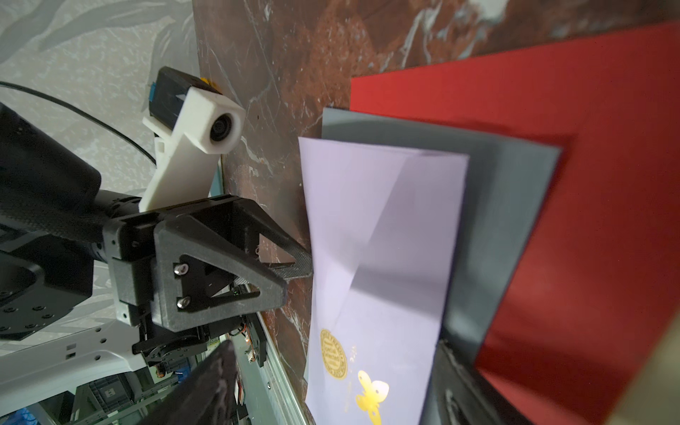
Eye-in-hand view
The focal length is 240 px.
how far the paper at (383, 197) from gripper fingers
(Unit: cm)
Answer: Distance from the claw tips to the paper at (383, 197) is estimated at 6.2 cm.
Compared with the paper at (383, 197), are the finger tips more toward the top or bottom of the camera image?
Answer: The finger tips are closer to the bottom edge than the paper at (383, 197).
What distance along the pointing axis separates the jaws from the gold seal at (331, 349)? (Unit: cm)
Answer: The remaining forward travel before the fingers are even with the gold seal at (331, 349) is 4.7 cm.
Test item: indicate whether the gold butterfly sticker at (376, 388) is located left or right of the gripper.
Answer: From the hand's current position, the gold butterfly sticker at (376, 388) is to the right.
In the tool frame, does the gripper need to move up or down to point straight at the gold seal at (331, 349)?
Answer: For pointing at the gold seal at (331, 349), the required vertical shift in the gripper's frame is down.
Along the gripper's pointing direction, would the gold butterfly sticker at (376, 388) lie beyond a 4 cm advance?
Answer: no
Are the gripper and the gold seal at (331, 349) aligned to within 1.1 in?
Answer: no
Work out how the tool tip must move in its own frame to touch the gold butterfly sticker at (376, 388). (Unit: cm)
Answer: Measured from the fingertips in the gripper's frame, the gold butterfly sticker at (376, 388) lies 2.4 cm to the right, 5.1 cm down and 1.5 cm forward.
